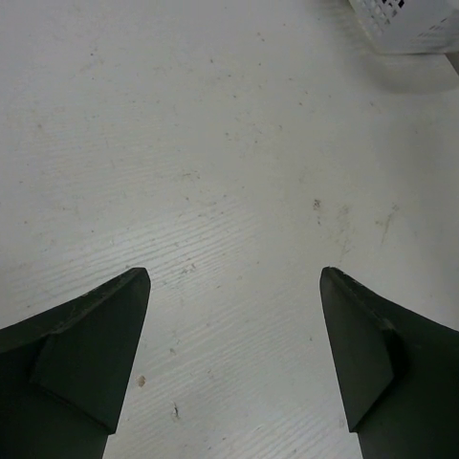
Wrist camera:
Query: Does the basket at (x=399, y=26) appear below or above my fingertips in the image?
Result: above
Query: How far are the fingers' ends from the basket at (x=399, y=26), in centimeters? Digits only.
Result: 41.9
